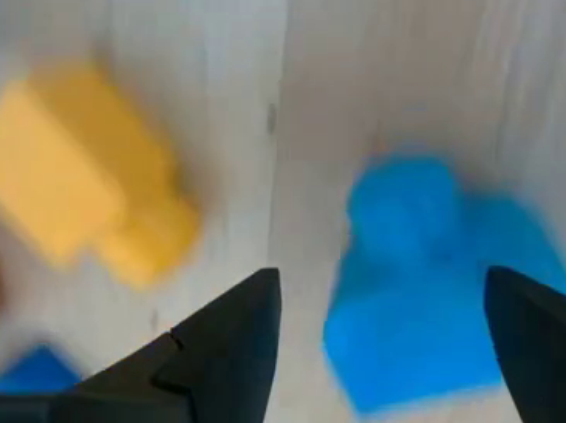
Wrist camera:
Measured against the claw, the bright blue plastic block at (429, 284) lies right.
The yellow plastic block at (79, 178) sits 3.1 inches from the gripper's fingertips.
